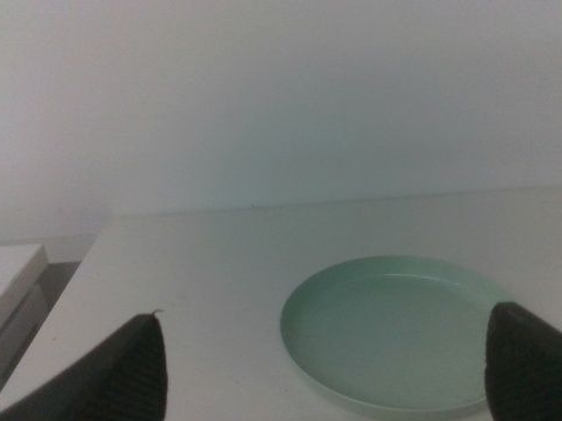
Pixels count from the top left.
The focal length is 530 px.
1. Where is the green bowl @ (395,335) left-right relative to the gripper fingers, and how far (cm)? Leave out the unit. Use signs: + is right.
6.4
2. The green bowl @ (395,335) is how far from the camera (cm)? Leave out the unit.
41.1
